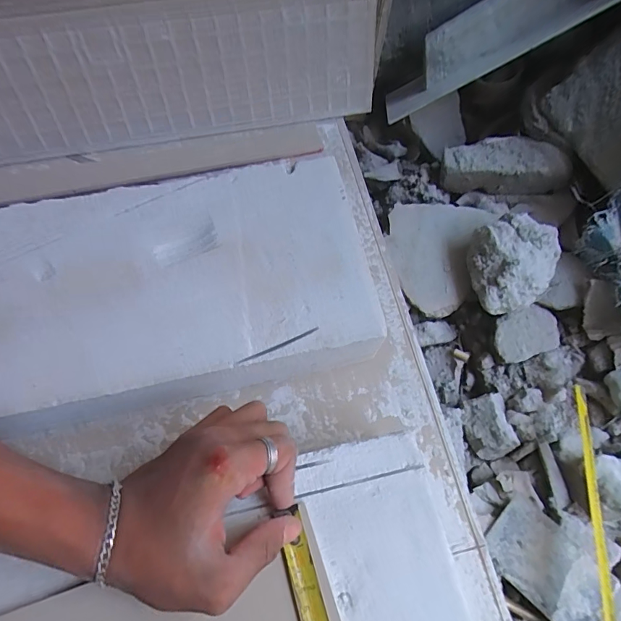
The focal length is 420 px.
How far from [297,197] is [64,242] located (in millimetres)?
213

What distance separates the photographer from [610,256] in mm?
479

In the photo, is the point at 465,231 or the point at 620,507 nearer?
the point at 620,507

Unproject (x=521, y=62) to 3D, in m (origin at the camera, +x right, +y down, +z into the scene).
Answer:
(0.285, -0.335, 0.572)

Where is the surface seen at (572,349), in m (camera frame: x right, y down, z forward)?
(0.317, 0.048, 0.513)

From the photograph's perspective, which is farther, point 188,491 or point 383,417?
point 383,417

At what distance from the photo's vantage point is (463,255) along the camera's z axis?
52.8cm

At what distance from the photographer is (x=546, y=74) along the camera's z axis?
0.56 meters

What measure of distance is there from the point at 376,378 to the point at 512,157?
0.35 metres

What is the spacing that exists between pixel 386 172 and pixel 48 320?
0.47m

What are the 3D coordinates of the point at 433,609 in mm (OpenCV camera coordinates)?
(80, 194, 274)

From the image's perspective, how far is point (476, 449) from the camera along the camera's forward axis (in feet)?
1.64

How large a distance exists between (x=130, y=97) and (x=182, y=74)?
0.205ft

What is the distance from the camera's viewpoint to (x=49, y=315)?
34.6 centimetres

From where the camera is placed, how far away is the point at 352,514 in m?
0.30

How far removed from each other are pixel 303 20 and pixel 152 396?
418mm

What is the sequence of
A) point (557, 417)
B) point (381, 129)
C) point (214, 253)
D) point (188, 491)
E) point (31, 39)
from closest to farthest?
point (188, 491) < point (214, 253) < point (31, 39) < point (557, 417) < point (381, 129)

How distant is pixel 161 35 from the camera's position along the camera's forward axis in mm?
427

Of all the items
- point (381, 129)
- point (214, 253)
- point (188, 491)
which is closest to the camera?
point (188, 491)

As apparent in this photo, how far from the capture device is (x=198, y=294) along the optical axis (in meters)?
0.37

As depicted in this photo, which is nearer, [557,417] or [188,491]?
[188,491]

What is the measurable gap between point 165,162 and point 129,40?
12.5 centimetres

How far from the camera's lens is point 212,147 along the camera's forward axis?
52.8cm
